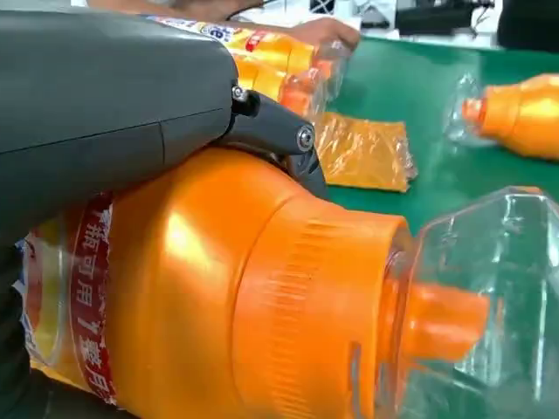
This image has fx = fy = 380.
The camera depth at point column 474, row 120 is 13.7 inches.
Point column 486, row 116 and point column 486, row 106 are 0.3 inches apart.
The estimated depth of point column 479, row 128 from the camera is 13.7 inches.
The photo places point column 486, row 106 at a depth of 13.3 inches.
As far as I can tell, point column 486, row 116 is 13.3 inches from the camera.
